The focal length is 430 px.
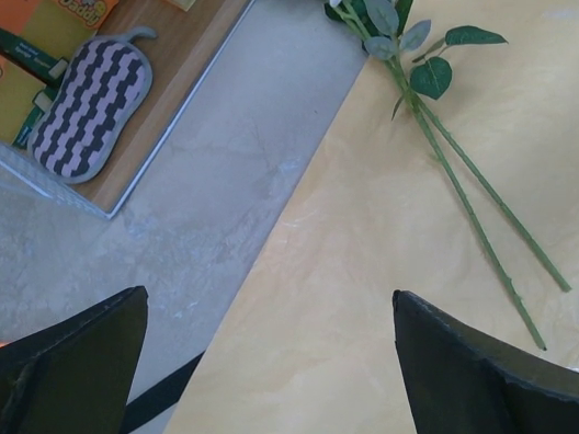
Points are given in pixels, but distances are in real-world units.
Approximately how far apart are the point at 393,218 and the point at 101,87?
0.308 metres

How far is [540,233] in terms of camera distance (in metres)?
0.360

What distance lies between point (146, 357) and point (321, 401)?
169mm

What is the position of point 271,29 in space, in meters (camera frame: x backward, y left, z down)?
(-0.439, 0.018, -0.192)

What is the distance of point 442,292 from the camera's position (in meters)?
0.365

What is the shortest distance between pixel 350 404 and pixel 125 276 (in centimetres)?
24.2

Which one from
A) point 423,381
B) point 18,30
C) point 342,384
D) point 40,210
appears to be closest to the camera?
point 423,381

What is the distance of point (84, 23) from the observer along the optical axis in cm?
43.3

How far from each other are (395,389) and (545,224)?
191 mm

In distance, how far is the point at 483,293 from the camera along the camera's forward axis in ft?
1.179

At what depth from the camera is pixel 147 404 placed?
38.9cm

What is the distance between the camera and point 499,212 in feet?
1.210

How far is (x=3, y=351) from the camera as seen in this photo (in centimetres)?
8.9

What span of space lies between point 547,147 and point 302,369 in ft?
0.955

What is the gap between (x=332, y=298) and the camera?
0.376m

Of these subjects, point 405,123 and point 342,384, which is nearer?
point 342,384

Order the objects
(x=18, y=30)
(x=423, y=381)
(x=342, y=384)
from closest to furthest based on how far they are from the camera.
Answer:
(x=423, y=381), (x=342, y=384), (x=18, y=30)

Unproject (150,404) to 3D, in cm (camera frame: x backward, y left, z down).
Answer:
(-38.9, 12.8, 17.4)

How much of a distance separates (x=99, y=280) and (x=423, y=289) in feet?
1.015

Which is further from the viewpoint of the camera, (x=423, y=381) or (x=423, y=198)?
(x=423, y=198)

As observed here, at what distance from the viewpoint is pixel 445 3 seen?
0.412 meters

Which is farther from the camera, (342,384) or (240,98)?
(240,98)

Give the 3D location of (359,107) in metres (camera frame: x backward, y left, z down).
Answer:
(-0.405, -0.066, -0.103)
